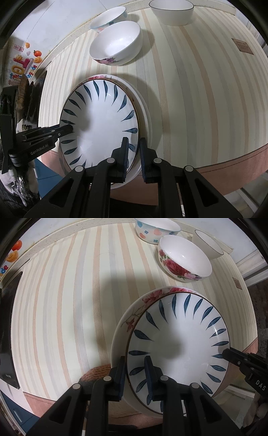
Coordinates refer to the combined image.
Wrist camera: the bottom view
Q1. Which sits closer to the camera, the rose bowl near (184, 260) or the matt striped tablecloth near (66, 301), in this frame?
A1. the matt striped tablecloth

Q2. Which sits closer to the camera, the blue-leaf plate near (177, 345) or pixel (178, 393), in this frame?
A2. pixel (178, 393)

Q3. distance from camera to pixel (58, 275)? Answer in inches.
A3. approx. 5.9 in

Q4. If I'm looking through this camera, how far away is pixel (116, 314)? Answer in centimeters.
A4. approx. 15.4 cm

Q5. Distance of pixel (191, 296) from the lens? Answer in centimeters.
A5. approx. 12.0 cm

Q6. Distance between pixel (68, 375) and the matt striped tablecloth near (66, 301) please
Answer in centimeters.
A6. approx. 12.7 cm

